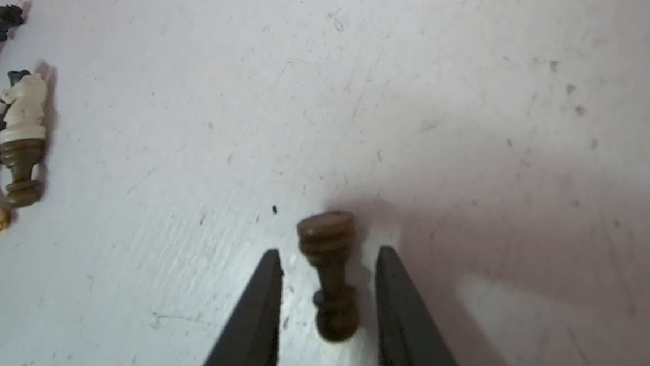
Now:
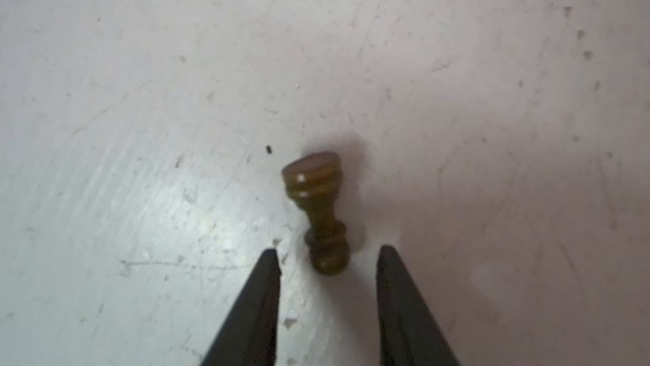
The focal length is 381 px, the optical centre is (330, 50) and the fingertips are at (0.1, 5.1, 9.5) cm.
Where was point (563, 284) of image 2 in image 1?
out of view
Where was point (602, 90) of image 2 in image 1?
[599, 149]
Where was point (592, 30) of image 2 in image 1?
[582, 83]
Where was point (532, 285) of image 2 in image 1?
out of view
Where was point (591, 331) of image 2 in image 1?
out of view
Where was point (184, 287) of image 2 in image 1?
[201, 344]
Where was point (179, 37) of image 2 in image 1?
[209, 106]
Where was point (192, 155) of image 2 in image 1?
[213, 213]
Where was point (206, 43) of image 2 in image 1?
[229, 110]
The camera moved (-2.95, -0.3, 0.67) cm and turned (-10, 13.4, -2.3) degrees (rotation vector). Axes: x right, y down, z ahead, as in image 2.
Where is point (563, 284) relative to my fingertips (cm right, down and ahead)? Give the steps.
Match in image 1: out of view, so can't triangulate
Depth by eye ≈ 9.5 cm
Right of the camera ≈ 5.9 cm
Down from the camera ≈ 5.5 cm
From the fingertips = (right, down, depth) - fingertips = (5.9, 5.5, 9.5) - (0.1, 5.1, 9.5) = (5.8, 0.4, 0.0) cm
Between the fingers? no
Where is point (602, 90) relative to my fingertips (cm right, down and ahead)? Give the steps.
Match in image 1: (599, 149)
Lens distortion: small
Corrected for the turn = (599, 149) rotated by (10, -13.4, 2.3) degrees = (475, 80)
Parallax in x = 475 - 602 = -127 px
Pixels from centre = 475 - 330 = 145 px
Depth = (focal length · move right - pixels from centre · move ahead) / parallax = (381 · (-2.95) - 145 · 0.67) / (-127) = (-1123.95 - 97.15) / (-127) = -1221.1 / (-127) = 9.6 cm
Right of the camera = (x - centre x) · depth / focal length = (602 - 330) · 9.6 / 381 = 6.9 cm
Down from the camera = (y - centre y) · depth / focal length = (90 - 50) · 9.6 / 381 = 1.0 cm
From the fingertips = (right, down, depth) - fingertips = (6.9, 1.0, 9.6) - (0.1, 5.1, 9.5) = (6.8, -4.1, 0.1) cm
Between the fingers? no
